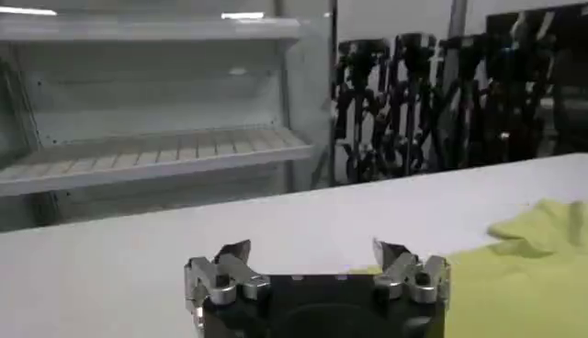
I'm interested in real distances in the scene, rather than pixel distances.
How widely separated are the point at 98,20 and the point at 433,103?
4.471 feet

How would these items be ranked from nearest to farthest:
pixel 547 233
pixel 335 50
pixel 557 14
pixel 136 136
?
pixel 547 233, pixel 335 50, pixel 136 136, pixel 557 14

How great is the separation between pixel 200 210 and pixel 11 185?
0.635m

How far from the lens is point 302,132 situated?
1066 mm

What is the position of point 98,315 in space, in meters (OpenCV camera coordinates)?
(-0.174, 0.127, 0.267)

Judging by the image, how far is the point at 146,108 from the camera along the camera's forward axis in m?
1.136

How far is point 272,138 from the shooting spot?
1095 millimetres

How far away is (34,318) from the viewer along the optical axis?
0.267 m

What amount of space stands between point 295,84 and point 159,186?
67.2 centimetres

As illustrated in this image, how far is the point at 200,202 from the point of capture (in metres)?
1.270

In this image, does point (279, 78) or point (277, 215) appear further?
point (279, 78)

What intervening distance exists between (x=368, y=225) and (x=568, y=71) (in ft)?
3.935

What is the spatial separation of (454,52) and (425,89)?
275 mm

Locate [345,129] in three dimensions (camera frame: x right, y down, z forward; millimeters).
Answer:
(200, -173, 1195)

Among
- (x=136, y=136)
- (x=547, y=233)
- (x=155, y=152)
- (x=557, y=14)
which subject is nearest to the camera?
(x=547, y=233)

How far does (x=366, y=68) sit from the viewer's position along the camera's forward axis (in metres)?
1.070

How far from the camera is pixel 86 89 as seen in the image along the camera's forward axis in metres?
1.059

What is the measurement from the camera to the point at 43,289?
0.986ft

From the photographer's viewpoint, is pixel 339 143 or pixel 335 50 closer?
pixel 335 50

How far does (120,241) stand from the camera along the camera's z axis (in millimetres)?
380

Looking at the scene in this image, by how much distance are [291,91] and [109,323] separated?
0.991 meters

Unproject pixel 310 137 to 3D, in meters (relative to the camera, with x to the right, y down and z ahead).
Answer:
(0.052, -0.117, 0.996)

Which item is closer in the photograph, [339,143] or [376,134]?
[376,134]
